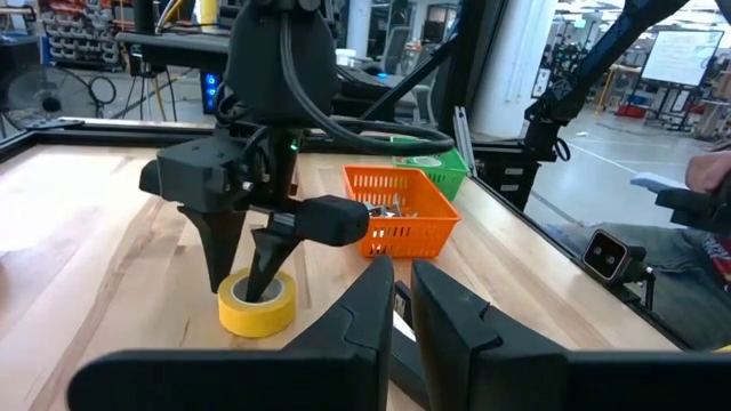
> To hide the yellow tape roll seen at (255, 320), which half of the photo should you cover, the right or left?
left
> Suppose I mirror this picture across its vertical axis. Would the yellow tape roll then appear on the left or right?
right
